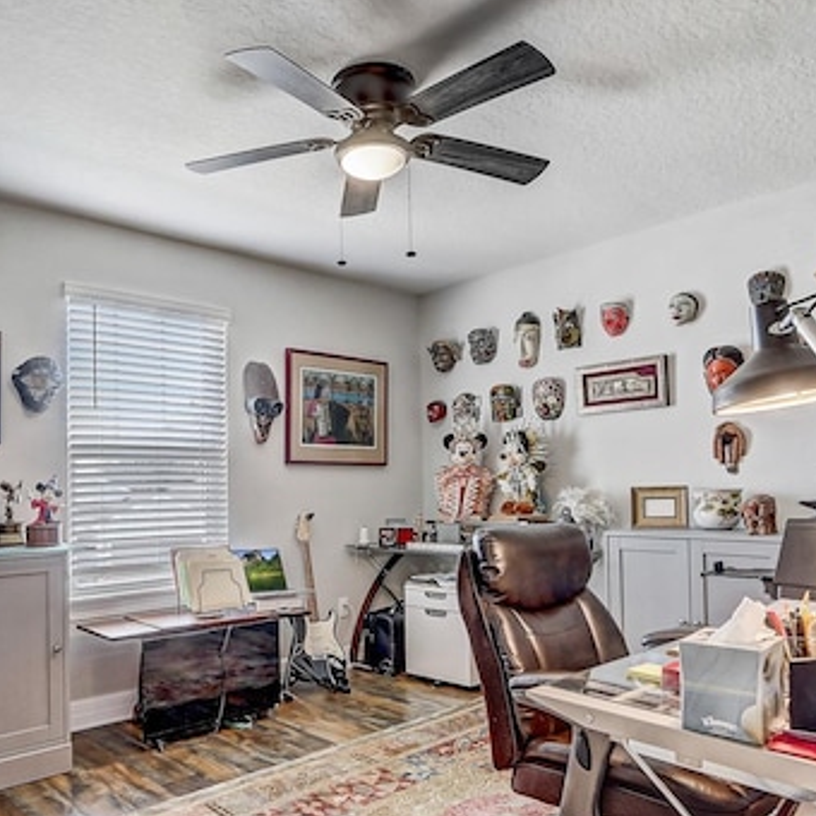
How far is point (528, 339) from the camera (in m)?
4.703
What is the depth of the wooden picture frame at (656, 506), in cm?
409.4
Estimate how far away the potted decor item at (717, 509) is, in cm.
369.7
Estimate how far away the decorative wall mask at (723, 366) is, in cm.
377.7
